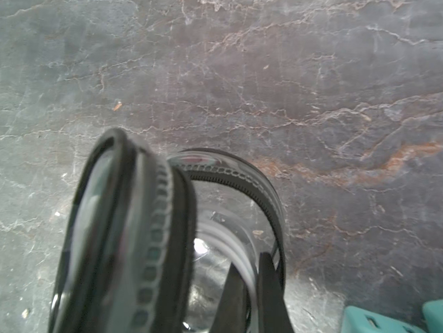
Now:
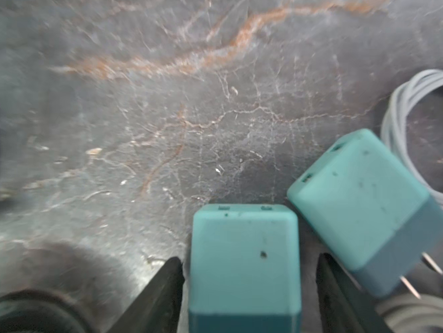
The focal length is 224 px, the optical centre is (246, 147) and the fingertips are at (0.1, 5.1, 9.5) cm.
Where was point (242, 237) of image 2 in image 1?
out of view
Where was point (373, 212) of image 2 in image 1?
out of view
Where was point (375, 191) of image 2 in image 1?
out of view
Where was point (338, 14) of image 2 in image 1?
out of view
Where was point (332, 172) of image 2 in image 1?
out of view
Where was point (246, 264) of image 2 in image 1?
out of view
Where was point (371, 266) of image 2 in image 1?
out of view
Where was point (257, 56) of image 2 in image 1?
[406, 182]
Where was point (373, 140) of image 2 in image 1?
out of view
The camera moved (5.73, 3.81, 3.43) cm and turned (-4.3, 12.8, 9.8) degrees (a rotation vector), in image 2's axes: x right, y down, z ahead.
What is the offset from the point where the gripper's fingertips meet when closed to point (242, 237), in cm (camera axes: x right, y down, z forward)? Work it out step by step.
Same point in image 1: out of view, so can't triangulate
Depth ≈ 8.2 cm
Right of the camera ≈ -0.2 cm
Down from the camera ≈ 3.1 cm
Offset = (right, down, depth) - fingertips = (-0.2, 3.1, 8.2) - (0.1, 5.1, 9.5) = (-0.3, -2.0, -1.3) cm
Would closing now pinch that exact spot? no
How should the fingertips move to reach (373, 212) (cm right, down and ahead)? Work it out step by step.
Same point in image 1: out of view, so can't triangulate
Depth ≈ 8.1 cm
Right of the camera ≈ 4.6 cm
Down from the camera ≈ 2.2 cm
Offset = (right, down, depth) - fingertips = (4.6, 2.2, 8.1) - (0.1, 5.1, 9.5) = (4.5, -2.9, -1.4) cm
Would closing now pinch that exact spot? no
